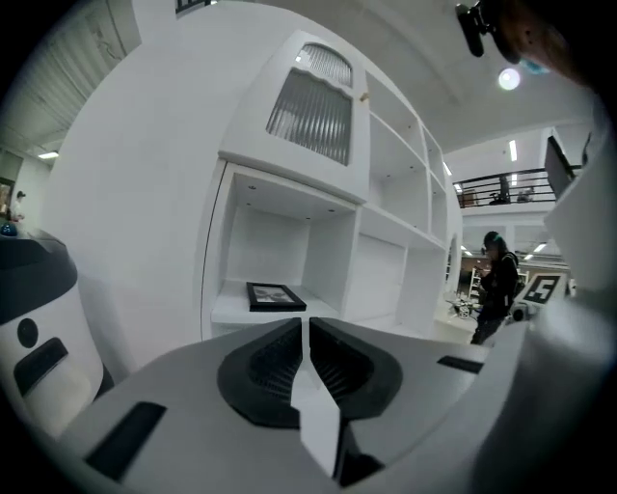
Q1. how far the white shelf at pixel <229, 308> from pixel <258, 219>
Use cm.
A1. Approx. 28.3 centimeters

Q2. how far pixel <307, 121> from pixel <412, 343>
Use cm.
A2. Approx. 36.7 centimeters

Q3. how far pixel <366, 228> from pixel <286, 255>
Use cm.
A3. Approx. 30.0 centimeters

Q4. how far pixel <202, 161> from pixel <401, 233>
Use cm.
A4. Approx. 72.8 centimeters

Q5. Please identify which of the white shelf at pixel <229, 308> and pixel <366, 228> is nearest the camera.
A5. The white shelf at pixel <229, 308>

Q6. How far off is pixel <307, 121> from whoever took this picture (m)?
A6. Approx. 0.248 meters

